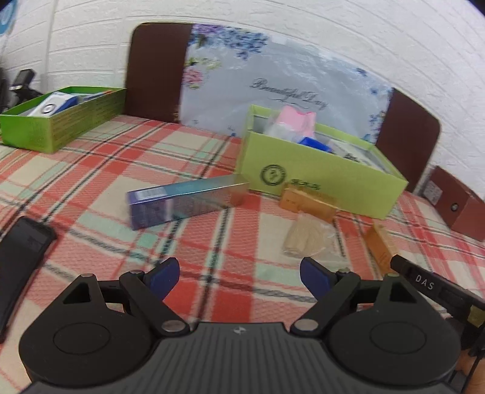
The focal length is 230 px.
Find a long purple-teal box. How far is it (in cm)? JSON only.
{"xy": [155, 205], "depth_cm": 21.4}
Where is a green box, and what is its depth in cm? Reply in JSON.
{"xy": [270, 161], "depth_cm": 29.2}
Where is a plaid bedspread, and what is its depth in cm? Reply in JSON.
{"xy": [238, 275], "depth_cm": 20.3}
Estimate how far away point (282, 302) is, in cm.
18.7
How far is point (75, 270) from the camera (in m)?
0.156
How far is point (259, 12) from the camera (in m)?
0.356
